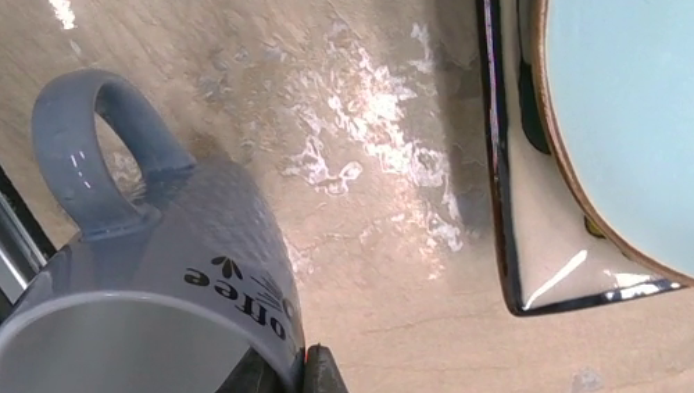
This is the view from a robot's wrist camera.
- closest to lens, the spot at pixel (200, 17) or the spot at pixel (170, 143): The spot at pixel (170, 143).
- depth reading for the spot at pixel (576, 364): 27cm.
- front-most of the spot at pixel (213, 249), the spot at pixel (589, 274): The spot at pixel (213, 249).
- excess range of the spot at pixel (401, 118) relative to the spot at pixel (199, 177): 5cm.
